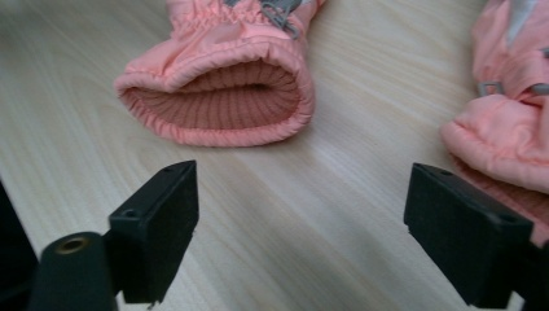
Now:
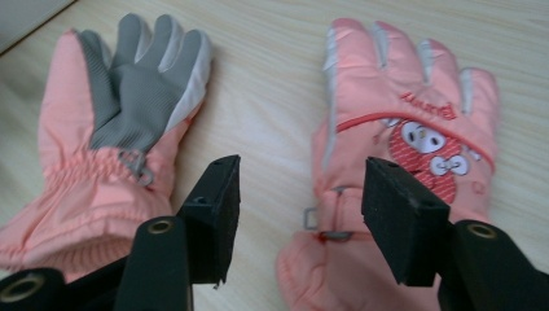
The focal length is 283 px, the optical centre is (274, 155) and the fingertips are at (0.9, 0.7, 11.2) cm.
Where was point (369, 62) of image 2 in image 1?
out of view
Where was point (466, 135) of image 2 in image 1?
out of view
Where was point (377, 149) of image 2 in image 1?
out of view
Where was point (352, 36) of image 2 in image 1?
out of view
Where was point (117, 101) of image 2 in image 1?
out of view
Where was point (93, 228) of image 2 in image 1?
[257, 48]
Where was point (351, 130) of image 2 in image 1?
out of view
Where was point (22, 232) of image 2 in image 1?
[164, 58]
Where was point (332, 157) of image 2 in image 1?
[529, 22]
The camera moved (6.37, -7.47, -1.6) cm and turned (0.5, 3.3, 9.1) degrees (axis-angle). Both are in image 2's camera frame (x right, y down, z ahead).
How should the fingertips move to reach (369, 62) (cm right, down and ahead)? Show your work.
Match in image 1: out of view, so can't triangulate
Depth ≈ 15.9 cm
Right of the camera = (x - centre x) × depth / focal length = (369 - 274) × 15.9 / 283 = 5.3 cm
Down from the camera = (y - centre y) × depth / focal length = (62 - 155) × 15.9 / 283 = -5.2 cm
From the fingertips = (right, down, depth) - fingertips = (5.3, -5.2, 15.9) - (0.9, 0.7, 11.2) = (4.4, -5.9, 4.7) cm
Between the fingers? no
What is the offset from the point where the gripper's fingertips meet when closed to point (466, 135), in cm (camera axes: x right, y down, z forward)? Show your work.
Match in image 1: out of view, so can't triangulate
Depth ≈ 14.7 cm
Right of the camera = (x - centre x) × depth / focal length = (466 - 274) × 14.7 / 283 = 10.0 cm
Down from the camera = (y - centre y) × depth / focal length = (135 - 155) × 14.7 / 283 = -1.0 cm
From the fingertips = (right, down, depth) - fingertips = (10.0, -1.0, 14.7) - (0.9, 0.7, 11.2) = (9.1, -1.7, 3.5) cm
Between the fingers? no
